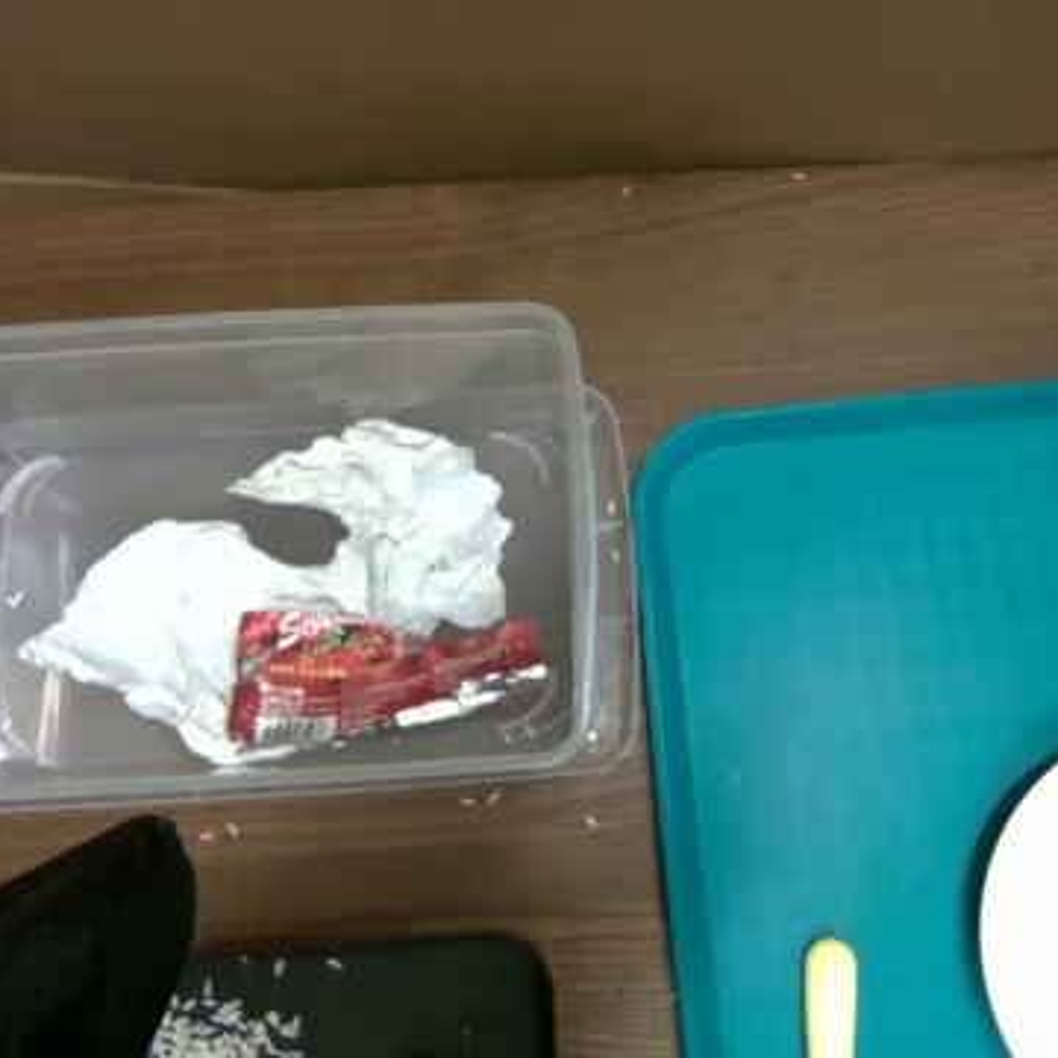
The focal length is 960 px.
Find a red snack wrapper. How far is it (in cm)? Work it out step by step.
Location: (342, 677)
Edges: (239, 678), (542, 678)
Size in the image = 542 - 239 = 303 px
Actual size ≈ 13.1 cm
Distance = focal length × actual size / size in the image = 960 × 13.1 / 303 = 41.5 cm
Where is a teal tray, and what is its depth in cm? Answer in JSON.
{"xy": [962, 583], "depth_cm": 46.2}
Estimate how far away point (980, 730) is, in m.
0.444
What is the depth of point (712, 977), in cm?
41.7
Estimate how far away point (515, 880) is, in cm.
43.1
